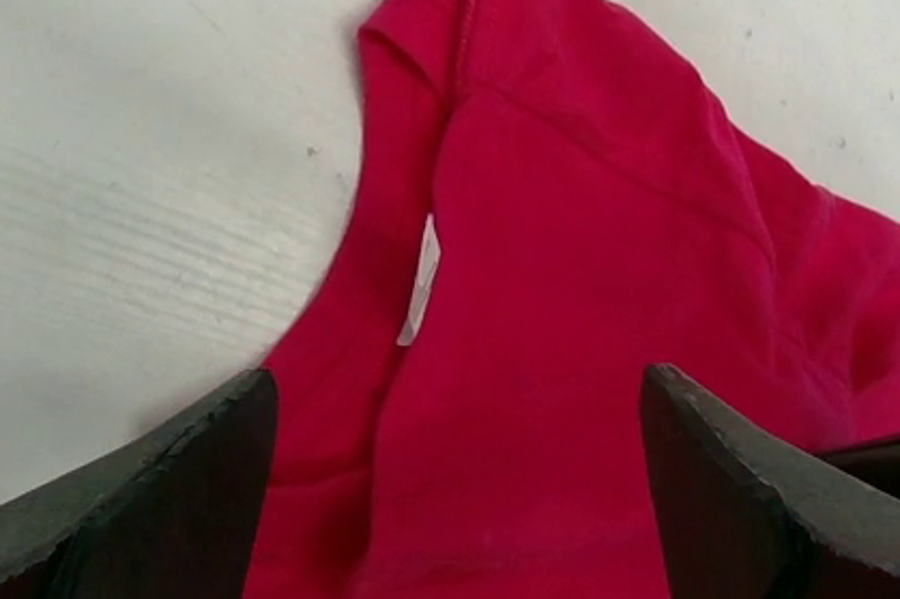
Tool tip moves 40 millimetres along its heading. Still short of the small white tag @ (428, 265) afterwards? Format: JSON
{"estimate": true}
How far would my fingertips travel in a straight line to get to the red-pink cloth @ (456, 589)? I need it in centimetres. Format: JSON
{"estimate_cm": 14.1}
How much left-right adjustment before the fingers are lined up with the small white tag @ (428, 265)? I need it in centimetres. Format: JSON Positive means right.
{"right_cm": -1.5}
